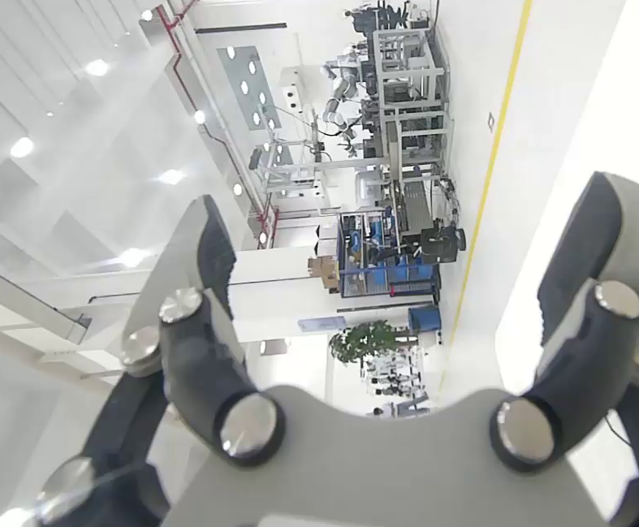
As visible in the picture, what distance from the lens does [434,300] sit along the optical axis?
556.4cm

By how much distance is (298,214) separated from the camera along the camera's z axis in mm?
7247

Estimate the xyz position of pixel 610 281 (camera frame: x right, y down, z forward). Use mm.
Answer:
(62, 5, 70)

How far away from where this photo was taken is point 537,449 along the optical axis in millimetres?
59

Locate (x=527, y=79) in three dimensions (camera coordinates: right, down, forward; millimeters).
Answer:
(1173, -1025, 1697)

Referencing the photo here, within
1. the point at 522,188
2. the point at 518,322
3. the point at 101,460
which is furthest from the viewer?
the point at 522,188

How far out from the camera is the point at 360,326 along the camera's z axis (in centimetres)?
600.0

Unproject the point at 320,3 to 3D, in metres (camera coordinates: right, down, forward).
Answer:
(-0.053, -4.402, 5.410)

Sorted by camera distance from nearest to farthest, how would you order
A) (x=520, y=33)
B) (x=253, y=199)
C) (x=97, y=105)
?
1. (x=520, y=33)
2. (x=97, y=105)
3. (x=253, y=199)

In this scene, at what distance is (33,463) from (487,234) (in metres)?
6.181

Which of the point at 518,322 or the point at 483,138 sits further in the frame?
the point at 483,138

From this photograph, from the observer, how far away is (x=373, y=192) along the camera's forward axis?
15.502ft

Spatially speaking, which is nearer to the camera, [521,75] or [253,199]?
[521,75]

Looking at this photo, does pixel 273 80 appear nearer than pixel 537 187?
No

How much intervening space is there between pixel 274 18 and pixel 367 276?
4706mm

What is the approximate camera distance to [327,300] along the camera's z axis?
5.611m

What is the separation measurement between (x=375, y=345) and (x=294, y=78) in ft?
15.476

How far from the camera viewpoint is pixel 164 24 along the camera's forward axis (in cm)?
568.4

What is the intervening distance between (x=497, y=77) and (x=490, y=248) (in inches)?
55.19

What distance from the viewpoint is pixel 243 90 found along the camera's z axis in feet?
21.669

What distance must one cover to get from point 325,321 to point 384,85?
3471mm

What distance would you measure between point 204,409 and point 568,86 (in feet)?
6.139

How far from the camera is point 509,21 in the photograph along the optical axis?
5.845ft
